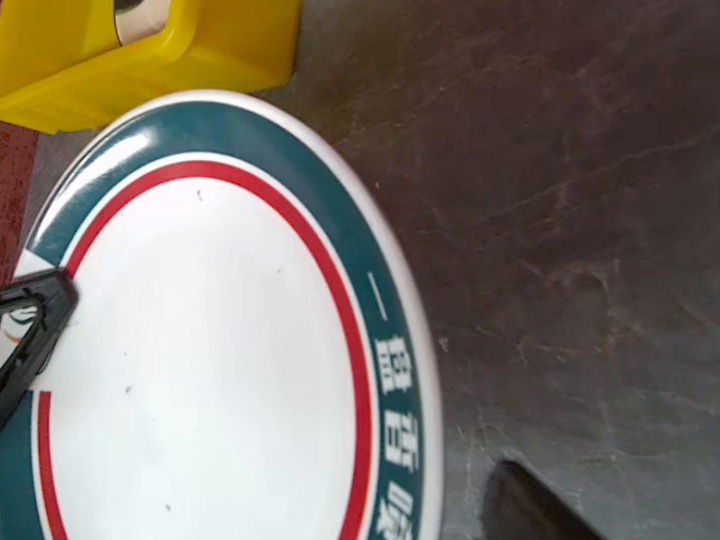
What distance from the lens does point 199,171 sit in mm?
202

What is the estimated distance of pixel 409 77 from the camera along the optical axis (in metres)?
0.328

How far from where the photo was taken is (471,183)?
0.299m

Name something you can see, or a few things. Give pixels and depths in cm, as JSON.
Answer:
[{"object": "plate", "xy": [202, 425], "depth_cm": 19.9}]

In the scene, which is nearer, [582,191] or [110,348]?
[110,348]

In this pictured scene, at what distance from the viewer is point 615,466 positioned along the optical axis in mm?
255

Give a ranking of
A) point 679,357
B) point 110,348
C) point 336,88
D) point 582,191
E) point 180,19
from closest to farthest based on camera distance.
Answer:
point 110,348 < point 679,357 < point 582,191 < point 180,19 < point 336,88

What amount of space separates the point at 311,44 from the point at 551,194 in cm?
17.3

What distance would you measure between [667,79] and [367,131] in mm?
134

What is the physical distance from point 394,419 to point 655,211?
0.472ft

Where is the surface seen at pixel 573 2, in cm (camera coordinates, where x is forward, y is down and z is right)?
(28.0, -10.6, 8.6)

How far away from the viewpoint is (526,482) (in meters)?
0.100

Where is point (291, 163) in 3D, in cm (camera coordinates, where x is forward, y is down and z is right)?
(17.8, -2.8, -1.9)

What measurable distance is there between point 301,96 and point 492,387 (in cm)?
18.5

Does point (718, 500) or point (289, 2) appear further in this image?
point (289, 2)

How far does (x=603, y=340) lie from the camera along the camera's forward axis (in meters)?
0.261

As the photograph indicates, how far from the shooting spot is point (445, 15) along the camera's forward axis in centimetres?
31.8

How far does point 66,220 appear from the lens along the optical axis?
22.7cm
